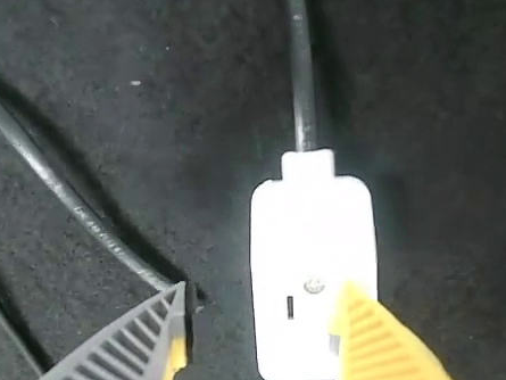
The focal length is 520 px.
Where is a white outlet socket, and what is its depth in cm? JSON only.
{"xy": [312, 262], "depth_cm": 12.3}
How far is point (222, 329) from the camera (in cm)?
15.3
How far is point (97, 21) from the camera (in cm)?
13.9
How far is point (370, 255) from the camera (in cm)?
12.3
